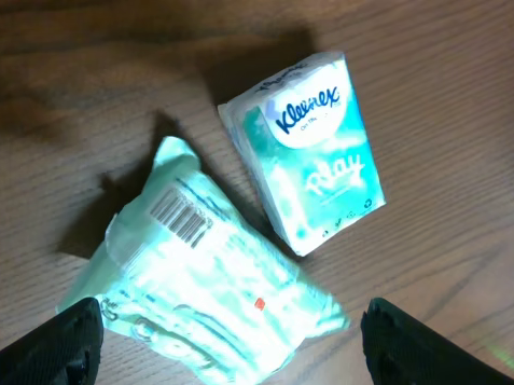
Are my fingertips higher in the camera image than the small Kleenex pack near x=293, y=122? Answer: No
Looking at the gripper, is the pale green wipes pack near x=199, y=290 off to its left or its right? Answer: Left
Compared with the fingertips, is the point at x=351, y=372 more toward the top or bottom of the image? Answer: Bottom
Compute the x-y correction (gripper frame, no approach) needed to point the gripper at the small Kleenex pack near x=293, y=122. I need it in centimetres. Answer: 2.5 cm to the right, 3.8 cm up
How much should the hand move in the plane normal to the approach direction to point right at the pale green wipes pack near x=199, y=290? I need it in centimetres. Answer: 1.1 cm to the left, 2.1 cm down
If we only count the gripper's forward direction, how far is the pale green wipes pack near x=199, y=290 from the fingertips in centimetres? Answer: Approx. 3.5 cm
